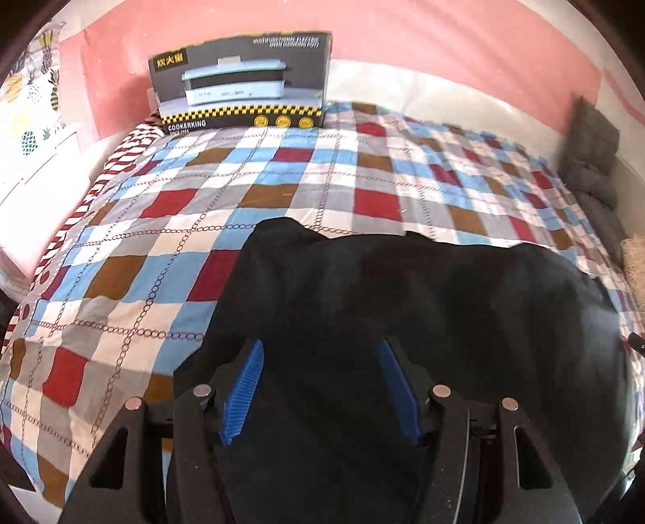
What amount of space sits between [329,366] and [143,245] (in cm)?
28.1

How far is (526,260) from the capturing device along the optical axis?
17.0 centimetres

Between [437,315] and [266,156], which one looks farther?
[266,156]

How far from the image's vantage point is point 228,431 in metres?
0.061

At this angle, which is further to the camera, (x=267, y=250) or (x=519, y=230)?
(x=519, y=230)

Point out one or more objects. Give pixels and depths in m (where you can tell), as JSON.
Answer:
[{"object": "checked bedspread", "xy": [202, 226], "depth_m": 0.289}, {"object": "dark appliance box", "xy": [242, 81], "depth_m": 0.396}, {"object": "large black garment", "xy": [423, 298], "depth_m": 0.152}, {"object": "striped cloth", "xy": [101, 186]}]

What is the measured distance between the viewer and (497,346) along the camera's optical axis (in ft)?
0.425

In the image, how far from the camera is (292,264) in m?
0.160

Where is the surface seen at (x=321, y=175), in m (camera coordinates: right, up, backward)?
(0.005, 0.167, -0.385)

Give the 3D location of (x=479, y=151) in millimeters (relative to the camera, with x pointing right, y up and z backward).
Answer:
(475, 372, -553)

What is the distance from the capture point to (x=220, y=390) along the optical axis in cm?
7.3

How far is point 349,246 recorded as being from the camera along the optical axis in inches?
6.78

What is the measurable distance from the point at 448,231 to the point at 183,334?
1.175 ft

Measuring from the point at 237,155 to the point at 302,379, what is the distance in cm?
43.0

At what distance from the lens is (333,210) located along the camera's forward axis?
1.077 feet

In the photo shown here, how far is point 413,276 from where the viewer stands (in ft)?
0.526

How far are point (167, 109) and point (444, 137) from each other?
748mm

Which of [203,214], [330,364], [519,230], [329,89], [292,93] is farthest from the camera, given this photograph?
[329,89]
